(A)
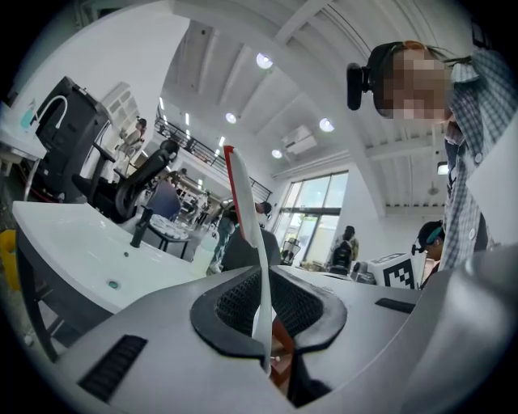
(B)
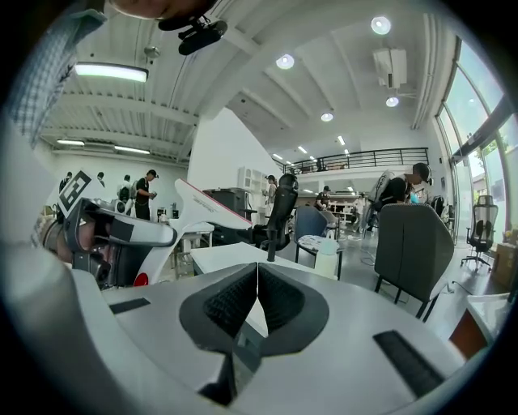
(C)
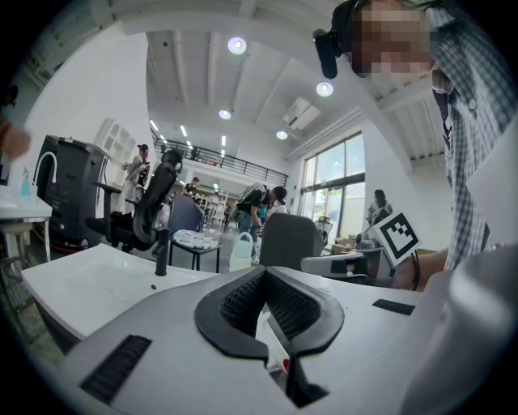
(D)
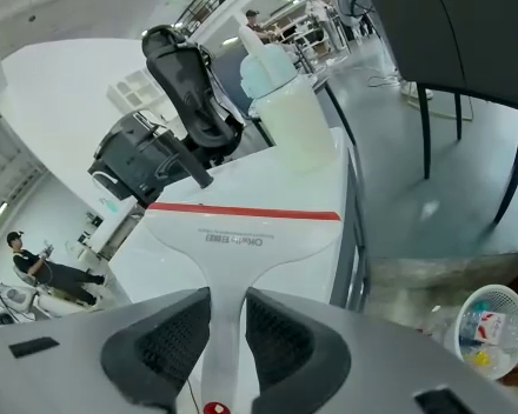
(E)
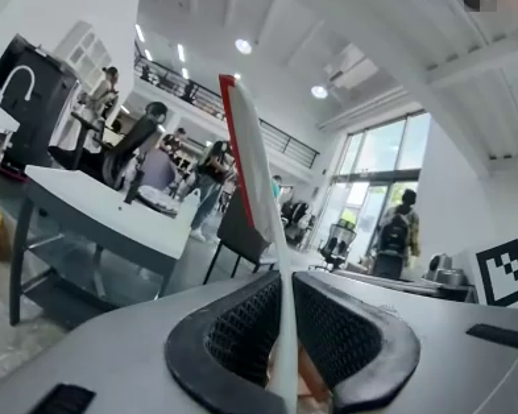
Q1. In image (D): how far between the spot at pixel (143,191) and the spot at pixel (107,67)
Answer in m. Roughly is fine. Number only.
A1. 2.5

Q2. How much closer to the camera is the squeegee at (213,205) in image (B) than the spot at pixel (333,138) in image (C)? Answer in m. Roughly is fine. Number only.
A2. 3.8

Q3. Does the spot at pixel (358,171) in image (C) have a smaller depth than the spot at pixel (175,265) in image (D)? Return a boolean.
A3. False

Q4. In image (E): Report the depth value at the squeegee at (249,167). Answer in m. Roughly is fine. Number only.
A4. 0.1

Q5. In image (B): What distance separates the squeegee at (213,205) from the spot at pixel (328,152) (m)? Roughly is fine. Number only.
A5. 7.0

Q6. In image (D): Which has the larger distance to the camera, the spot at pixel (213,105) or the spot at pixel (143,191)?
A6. spot at pixel (143,191)

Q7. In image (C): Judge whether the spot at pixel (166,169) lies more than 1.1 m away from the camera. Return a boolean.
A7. False

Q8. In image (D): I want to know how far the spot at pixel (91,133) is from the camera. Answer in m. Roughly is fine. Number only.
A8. 1.7

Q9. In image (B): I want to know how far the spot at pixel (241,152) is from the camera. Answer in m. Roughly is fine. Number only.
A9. 3.3

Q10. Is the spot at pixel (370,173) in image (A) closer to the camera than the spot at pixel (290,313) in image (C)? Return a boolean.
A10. False

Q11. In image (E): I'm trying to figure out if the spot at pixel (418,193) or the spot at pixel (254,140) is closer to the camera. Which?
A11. spot at pixel (254,140)

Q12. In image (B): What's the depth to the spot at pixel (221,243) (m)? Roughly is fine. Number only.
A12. 1.9

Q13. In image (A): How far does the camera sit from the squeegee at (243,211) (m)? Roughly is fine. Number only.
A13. 0.1

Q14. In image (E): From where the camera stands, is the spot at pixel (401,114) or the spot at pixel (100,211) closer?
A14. spot at pixel (100,211)

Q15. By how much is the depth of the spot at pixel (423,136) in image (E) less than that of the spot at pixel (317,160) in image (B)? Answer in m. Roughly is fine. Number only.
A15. 2.5

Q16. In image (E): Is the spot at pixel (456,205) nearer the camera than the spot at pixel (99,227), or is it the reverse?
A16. spot at pixel (99,227)

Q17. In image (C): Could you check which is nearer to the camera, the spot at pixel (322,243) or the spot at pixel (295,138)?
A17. spot at pixel (322,243)

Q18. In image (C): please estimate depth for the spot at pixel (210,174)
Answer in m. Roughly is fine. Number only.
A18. 5.4

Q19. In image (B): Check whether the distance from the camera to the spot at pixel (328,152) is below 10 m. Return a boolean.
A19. True

